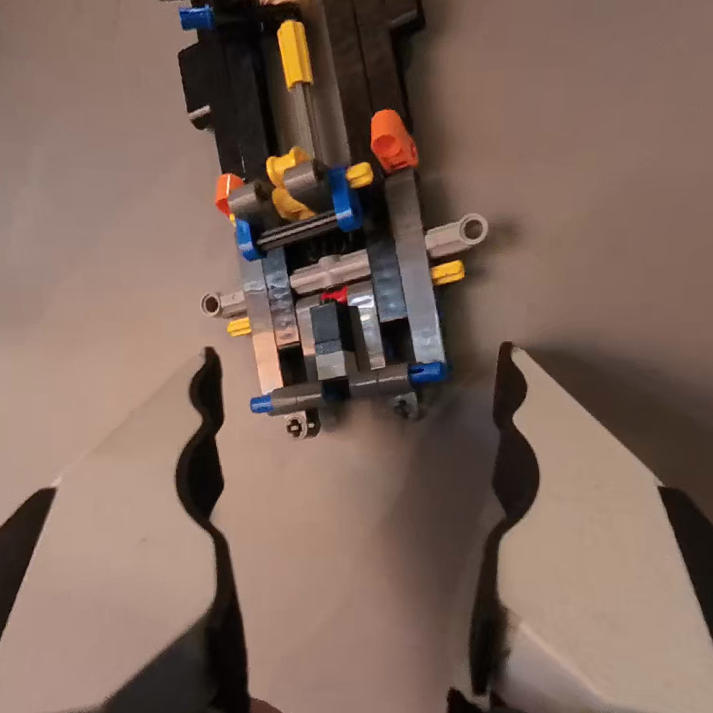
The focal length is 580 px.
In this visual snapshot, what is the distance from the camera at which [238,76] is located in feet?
0.561

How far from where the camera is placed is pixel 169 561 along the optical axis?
0.246 ft

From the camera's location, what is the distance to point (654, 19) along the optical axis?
144 mm

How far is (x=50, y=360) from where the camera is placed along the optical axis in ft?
0.676

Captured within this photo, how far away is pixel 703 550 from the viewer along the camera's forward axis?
76mm

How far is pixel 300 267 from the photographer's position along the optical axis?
0.166 m

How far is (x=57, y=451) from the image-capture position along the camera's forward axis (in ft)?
0.672

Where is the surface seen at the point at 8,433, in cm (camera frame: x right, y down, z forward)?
(-12.9, 3.0, 21.2)

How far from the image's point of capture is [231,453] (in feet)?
0.592

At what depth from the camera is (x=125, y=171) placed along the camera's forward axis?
0.196 metres

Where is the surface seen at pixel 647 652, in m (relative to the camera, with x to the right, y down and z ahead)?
(0.033, 0.034, 0.063)
